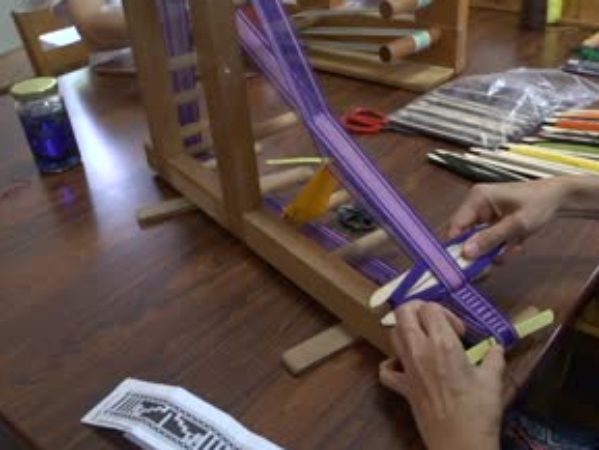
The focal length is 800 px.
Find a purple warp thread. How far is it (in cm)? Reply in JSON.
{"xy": [343, 150], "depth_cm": 83.7}
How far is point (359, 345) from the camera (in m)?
0.798
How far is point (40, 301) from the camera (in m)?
0.855
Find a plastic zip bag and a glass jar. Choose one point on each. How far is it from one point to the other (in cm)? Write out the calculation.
Plastic zip bag: pixel (496, 104), depth ≈ 116.1 cm
Glass jar: pixel (46, 125), depth ≈ 105.6 cm
Gap across the image ≈ 61.7 cm
Depth gap = 116.1 - 105.6 = 10.5 cm
Straight-line distance = √(gap across the image² + depth gap²) = √(61.7² + 10.5²) = 62.6 cm
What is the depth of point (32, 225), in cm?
98.0
